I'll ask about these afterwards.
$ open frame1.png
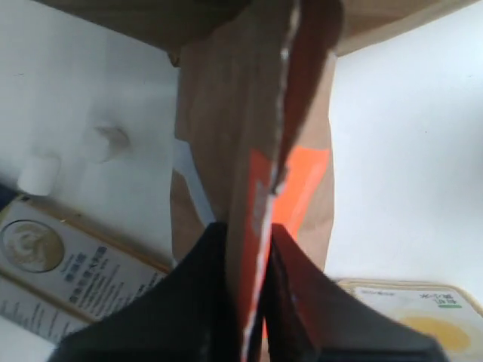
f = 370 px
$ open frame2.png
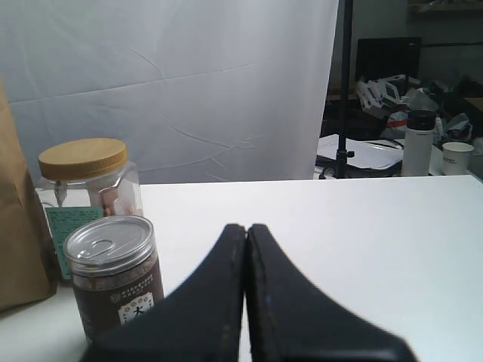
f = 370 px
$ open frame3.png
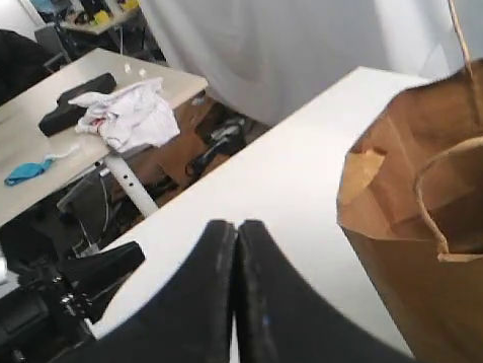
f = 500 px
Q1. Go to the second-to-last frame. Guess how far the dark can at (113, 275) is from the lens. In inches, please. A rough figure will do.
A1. 12 inches

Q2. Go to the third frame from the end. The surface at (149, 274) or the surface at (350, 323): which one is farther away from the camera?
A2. the surface at (149, 274)

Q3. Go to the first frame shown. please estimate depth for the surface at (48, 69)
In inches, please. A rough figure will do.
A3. 10 inches

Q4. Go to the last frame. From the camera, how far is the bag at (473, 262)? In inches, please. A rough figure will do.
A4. 10 inches

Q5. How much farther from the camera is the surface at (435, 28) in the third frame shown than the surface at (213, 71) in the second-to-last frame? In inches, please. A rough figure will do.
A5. 6 inches

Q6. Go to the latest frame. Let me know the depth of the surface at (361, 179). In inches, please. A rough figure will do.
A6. 14 inches

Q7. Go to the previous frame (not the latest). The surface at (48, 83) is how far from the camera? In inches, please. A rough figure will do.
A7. 40 inches

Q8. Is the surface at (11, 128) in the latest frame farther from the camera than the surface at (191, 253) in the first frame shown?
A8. yes

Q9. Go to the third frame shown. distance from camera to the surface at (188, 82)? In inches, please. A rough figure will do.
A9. 55 inches

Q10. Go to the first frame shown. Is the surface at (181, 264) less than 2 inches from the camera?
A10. no

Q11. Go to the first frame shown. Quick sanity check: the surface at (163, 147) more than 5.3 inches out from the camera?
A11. yes

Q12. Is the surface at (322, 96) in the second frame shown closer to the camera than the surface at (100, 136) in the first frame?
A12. no

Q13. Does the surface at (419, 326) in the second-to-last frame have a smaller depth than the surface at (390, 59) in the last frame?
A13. yes

